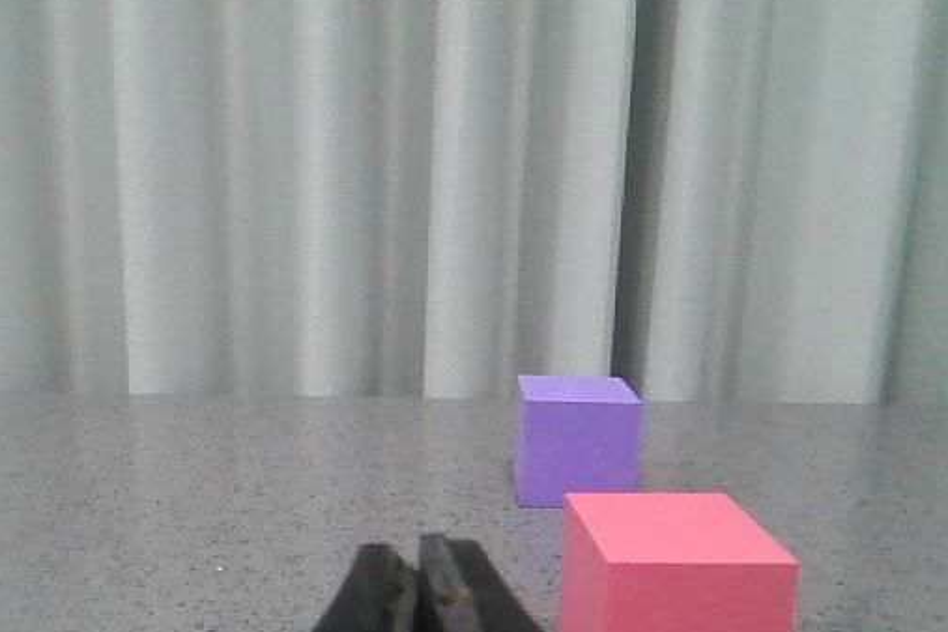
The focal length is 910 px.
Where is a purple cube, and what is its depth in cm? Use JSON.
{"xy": [576, 421], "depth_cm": 48.1}
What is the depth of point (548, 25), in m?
0.69
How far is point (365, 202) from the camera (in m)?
0.71
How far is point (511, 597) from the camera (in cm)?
10.1
